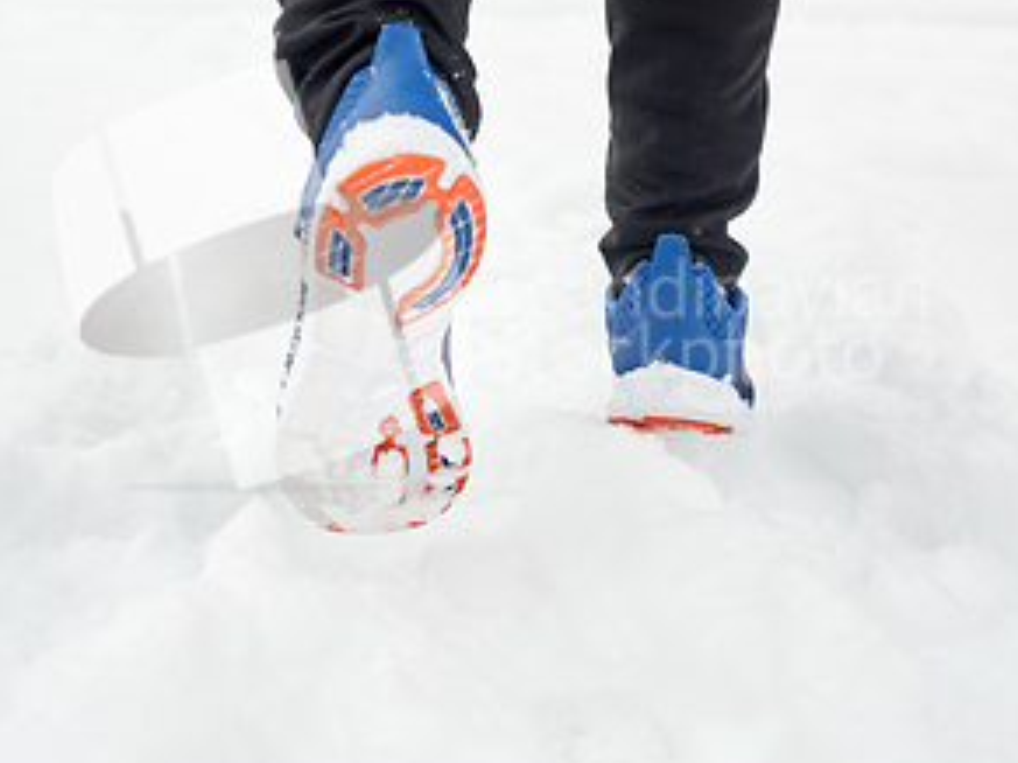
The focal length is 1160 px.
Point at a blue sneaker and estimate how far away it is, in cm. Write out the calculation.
Location: (383, 302)
Edge pixels: (362, 530), (407, 26)
Size in pixels = √((407 − 362)² + (530 − 26)²) = 506 px
Real size ≈ 25.0 cm
Distance from the camera = focal length × real size ÷ size in pixels = 1160 × 25.0 ÷ 506 = 57.3 cm
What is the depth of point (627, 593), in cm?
56.1
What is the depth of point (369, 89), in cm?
56.4
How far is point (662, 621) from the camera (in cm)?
54.2
